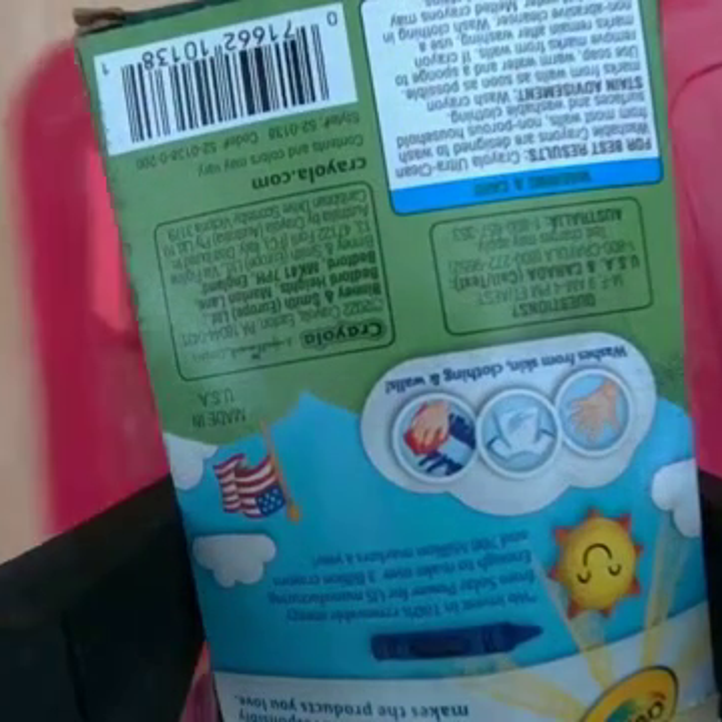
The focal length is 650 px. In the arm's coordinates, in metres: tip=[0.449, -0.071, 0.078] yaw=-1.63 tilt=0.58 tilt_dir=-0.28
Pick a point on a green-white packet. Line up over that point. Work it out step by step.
Green-white packet: at (412, 343)
Spot straight below the gripper: (430, 476)
Gap right in the image ≈ -0.011 m
Gap up in the image ≈ 0.014 m
Image right, in the arm's axes = (cos(yaw), sin(yaw)) = (cos(-1.63), sin(-1.63)) = (-0.059, -0.998)
Image up, in the arm's axes = (-sin(yaw), cos(yaw)) = (0.998, -0.059)
Move = gap right × image right + gap up × image up = -0.011 × (-0.059, -0.998) + 0.014 × (0.998, -0.059) = (0.015, 0.010) m
Goal = tip + move = (0.449, -0.071) + (0.015, 0.010) = (0.464, -0.061) m
Length of the move = √(0.015² + 0.010²) = 0.018 m
Lined up before moving (within 0.02 m)? 0.018 < 0.02, so yes
